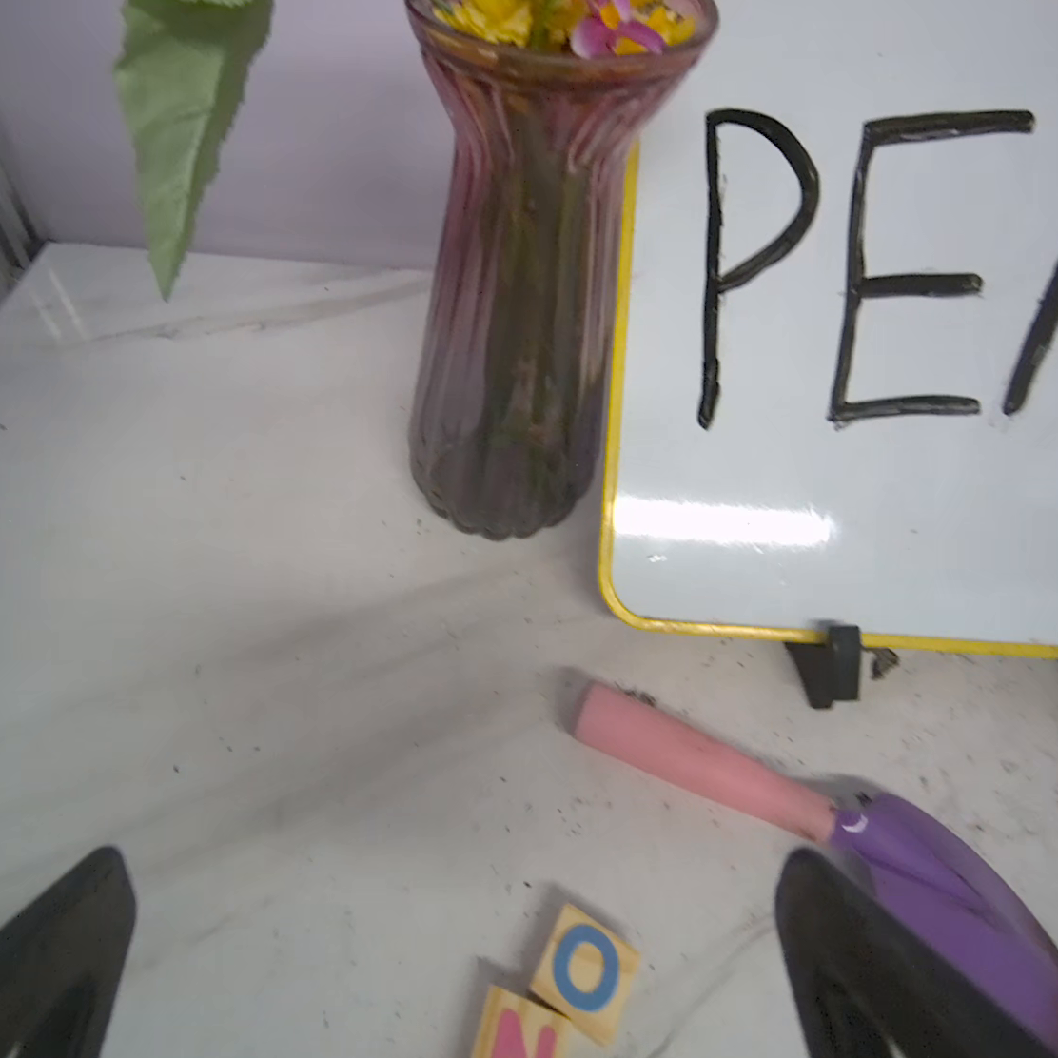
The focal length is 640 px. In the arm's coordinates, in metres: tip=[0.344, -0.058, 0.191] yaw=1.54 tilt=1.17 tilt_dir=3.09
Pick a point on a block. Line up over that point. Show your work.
Block: at (588, 965)
Where the gripper would land: (442, 1011)
Error right in the picture ≈ 0.052 m
Error up in the picture ≈ 0.012 m
Picture right, in the arm's axes = (cos(yaw), sin(yaw)) = (cos(1.54), sin(1.54)) = (0.031, 1.000)
Picture up, in the arm's axes = (-sin(yaw), cos(yaw)) = (-1.000, 0.031)
Move = error right · picture right + error up · picture up = 0.052 · (0.031, 1.000) + 0.012 · (-1.000, 0.031) = (-0.010, 0.052) m
New position = tip + move = (0.344, -0.058) + (-0.010, 0.052) = (0.334, -0.006) m
Length of the move = √((-0.010)² + 0.052²) = 0.053 m
Lined up to begin with (within 0.02 m)? 0.053 ≥ 0.02, so no
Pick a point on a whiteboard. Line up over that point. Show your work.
Whiteboard: at (1032, 528)
Where the gripper would land: (442, 1011)
Error right in the picture ≈ 0.262 m
Error up in the picture ≈ 0.161 m
Picture right, in the arm's axes = (cos(yaw), sin(yaw)) = (cos(1.54), sin(1.54)) = (0.031, 1.000)
Picture up, in the arm's axes = (-sin(yaw), cos(yaw)) = (-1.000, 0.031)
Move = error right · picture right + error up · picture up = 0.262 · (0.031, 1.000) + 0.161 · (-1.000, 0.031) = (-0.153, 0.267) m
New position = tip + move = (0.344, -0.058) + (-0.153, 0.267) = (0.191, 0.209) m
Length of the move = √((-0.153)² + 0.267²) = 0.308 m
Lined up to begin with (within 0.02 m)? 0.308 ≥ 0.02, so no
